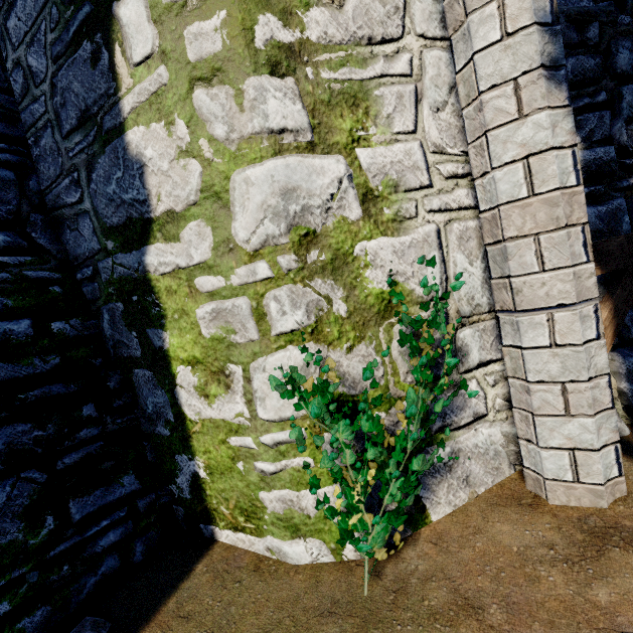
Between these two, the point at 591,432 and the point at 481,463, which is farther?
the point at 481,463

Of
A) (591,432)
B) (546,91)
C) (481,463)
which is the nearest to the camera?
(546,91)

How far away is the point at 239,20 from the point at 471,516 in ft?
12.7

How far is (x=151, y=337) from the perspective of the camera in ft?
9.43

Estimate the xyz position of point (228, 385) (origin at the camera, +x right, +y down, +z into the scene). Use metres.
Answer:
(-0.68, 0.54, 2.48)

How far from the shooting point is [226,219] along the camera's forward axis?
88.5 inches

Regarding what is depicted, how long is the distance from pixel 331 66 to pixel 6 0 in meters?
3.37

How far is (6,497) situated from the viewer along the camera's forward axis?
2419mm

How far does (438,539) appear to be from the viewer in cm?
239

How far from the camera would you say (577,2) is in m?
2.74

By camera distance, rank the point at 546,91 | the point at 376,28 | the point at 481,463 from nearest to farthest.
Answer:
the point at 546,91 → the point at 376,28 → the point at 481,463

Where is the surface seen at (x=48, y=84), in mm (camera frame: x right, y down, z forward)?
(-2447, -2123, 2947)

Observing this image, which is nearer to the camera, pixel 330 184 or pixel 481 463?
pixel 330 184

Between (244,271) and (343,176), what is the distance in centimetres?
97

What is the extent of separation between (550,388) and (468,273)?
100 centimetres

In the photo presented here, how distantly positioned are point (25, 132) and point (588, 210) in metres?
5.44

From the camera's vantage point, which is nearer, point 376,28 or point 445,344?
point 445,344

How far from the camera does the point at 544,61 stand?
1.96 metres

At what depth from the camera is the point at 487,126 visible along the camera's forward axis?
213 centimetres

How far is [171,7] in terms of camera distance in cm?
214

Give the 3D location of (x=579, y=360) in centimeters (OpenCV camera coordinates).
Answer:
(172, 29, 211)

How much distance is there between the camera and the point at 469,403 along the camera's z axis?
2597mm

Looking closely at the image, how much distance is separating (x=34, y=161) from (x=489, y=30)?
421 cm
